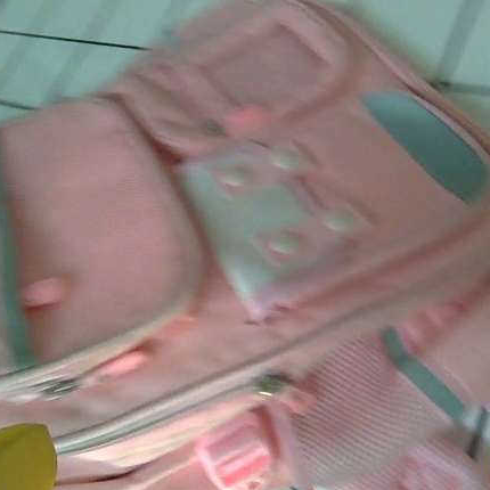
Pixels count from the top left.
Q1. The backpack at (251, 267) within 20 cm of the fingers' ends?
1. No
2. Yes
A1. 2

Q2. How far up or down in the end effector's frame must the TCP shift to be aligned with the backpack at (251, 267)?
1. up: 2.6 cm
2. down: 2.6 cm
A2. 2

